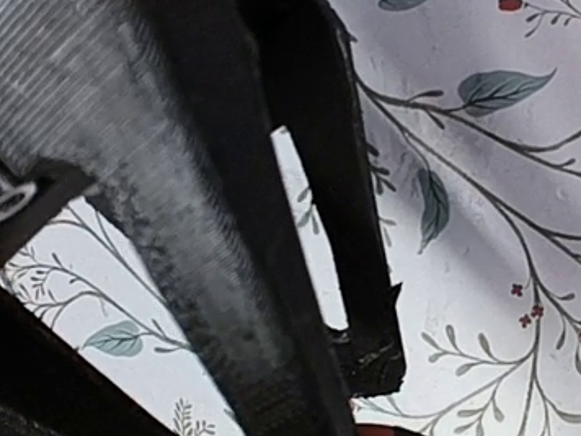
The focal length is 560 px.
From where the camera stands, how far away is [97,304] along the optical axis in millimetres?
223

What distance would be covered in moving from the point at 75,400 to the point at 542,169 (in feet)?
0.49

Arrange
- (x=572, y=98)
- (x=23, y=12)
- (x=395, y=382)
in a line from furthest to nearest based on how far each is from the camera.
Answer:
1. (x=572, y=98)
2. (x=395, y=382)
3. (x=23, y=12)

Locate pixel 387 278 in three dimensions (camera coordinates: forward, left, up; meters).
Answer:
(0.108, -0.019, -0.012)

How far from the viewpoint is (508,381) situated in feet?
0.54

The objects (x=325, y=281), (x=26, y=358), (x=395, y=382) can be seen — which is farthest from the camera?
(x=325, y=281)

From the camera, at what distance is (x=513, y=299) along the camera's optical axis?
0.542 ft

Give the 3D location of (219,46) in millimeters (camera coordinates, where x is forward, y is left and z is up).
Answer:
(46, 6, 14)

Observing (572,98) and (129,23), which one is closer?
(129,23)

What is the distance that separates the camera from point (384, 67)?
0.18 m

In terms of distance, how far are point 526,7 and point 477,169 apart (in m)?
0.06

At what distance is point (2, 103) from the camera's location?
1.55 inches

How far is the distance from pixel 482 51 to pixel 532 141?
3.4 cm

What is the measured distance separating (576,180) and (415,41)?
0.07m

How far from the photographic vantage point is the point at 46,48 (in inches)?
1.46

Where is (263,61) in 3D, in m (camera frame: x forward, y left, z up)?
(0.104, 0.005, 0.030)

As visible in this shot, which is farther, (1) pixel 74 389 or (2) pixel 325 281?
(2) pixel 325 281

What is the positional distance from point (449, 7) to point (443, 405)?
0.13 m

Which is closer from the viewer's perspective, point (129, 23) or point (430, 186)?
point (129, 23)

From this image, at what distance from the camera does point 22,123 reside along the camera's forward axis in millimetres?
40

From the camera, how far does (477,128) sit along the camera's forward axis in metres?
0.17

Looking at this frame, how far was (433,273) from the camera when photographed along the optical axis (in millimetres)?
174
